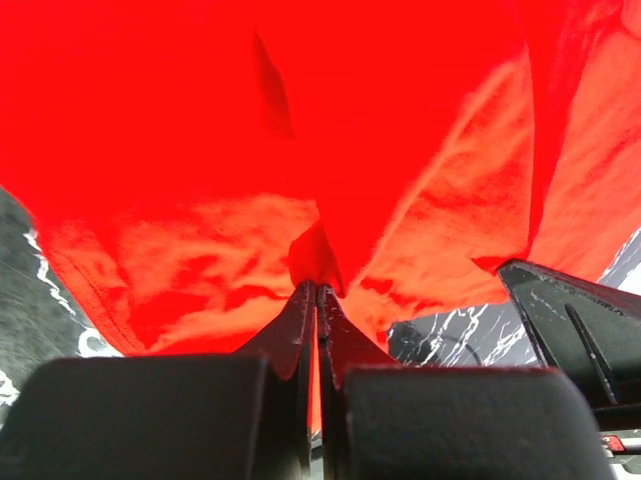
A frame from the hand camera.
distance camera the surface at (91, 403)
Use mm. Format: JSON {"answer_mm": 32}
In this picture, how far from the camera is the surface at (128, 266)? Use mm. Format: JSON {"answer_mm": 171}
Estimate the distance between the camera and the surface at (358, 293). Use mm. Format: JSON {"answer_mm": 265}
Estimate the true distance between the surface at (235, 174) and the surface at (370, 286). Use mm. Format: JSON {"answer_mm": 135}
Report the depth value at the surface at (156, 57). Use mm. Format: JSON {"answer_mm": 129}
